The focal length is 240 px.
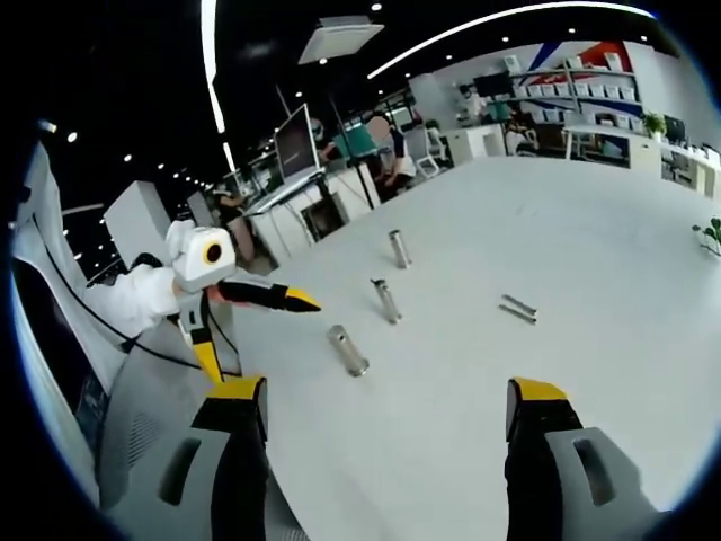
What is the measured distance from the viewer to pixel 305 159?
0.73m

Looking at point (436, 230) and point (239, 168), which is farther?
point (239, 168)

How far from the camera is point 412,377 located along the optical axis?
22.8 centimetres

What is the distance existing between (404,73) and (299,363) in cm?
592.0

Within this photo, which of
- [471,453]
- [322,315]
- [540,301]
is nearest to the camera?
[471,453]

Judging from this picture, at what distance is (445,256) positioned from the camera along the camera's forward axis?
1.269 feet

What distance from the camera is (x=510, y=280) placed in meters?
0.29

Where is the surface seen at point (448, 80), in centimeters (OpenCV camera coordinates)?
(159.6, -426.0, 371.0)

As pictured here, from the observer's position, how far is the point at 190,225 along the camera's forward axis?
22.3cm

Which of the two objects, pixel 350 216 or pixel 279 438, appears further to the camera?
pixel 350 216

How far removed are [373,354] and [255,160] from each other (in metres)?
5.08

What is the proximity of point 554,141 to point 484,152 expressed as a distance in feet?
5.68

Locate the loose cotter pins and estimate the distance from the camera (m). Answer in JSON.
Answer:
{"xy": [525, 307], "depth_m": 0.238}

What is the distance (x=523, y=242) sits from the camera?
1.113 ft

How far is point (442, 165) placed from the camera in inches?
129.04

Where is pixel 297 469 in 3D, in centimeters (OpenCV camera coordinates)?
(-7.6, 18.9, 16.9)

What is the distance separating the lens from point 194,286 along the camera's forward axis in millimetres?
213

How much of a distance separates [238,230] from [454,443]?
12.632ft
